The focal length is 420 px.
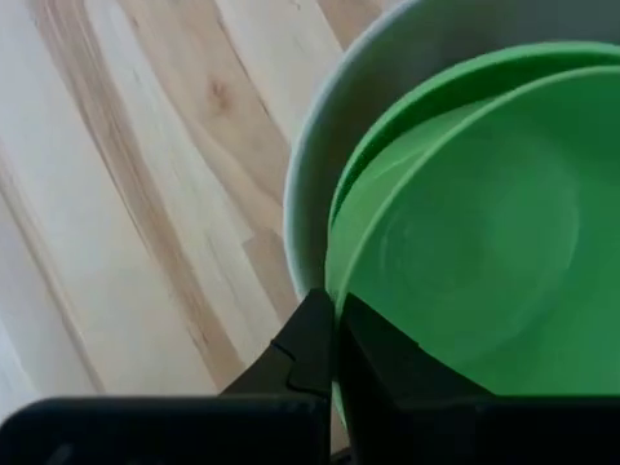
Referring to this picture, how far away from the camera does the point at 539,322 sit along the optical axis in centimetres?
15.4

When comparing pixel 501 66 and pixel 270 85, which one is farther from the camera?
pixel 270 85

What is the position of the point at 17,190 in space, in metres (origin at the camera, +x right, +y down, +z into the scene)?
(-0.149, -0.021, 0.205)

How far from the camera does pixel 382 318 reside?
0.292 feet

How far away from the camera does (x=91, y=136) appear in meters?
0.20

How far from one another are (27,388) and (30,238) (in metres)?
0.08

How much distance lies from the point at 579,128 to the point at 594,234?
4.1cm

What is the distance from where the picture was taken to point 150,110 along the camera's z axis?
0.20 metres

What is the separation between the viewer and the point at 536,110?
124 mm

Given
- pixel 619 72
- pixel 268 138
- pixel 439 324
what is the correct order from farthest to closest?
1. pixel 268 138
2. pixel 439 324
3. pixel 619 72

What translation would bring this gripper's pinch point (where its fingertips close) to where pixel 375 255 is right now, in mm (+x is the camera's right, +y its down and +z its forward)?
(15, -13, 26)

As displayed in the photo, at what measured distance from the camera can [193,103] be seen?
0.20 metres

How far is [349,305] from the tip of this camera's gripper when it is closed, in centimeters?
1.4

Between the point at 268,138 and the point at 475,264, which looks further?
the point at 268,138

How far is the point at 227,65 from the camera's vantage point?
0.20 m

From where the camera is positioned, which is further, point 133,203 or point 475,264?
point 133,203

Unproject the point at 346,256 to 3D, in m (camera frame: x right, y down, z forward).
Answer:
(0.009, 0.006, 0.104)

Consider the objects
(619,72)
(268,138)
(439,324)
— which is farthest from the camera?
(268,138)

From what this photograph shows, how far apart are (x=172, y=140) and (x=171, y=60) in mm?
40

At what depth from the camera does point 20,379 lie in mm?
209

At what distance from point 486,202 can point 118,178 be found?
167 millimetres

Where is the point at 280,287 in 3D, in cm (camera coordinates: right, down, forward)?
(-1.4, 2.7, 20.2)

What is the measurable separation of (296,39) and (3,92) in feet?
0.50

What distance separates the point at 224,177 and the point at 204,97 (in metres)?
0.04

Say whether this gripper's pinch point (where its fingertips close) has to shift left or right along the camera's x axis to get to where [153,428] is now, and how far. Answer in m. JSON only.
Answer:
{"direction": "left", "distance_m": 0.019}

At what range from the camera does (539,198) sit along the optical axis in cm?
14.5

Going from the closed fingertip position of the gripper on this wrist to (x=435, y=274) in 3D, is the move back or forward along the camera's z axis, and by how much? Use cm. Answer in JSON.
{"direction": "forward", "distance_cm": 3.8}
